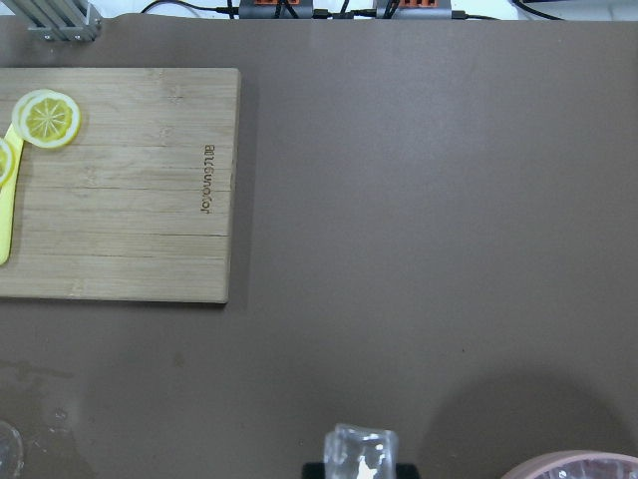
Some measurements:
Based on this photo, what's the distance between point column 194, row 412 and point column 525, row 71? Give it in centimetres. 47.4 centimetres or so.
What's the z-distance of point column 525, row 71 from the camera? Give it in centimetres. 47.7 centimetres from the camera.
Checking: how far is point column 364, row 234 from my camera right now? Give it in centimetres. Depth: 45.6 centimetres.
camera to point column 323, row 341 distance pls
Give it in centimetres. The camera is 44.0 centimetres from point column 323, row 341.
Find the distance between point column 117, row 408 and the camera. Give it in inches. Roughly 17.2 inches from the viewpoint.
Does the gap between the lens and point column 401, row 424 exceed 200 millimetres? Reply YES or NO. YES.
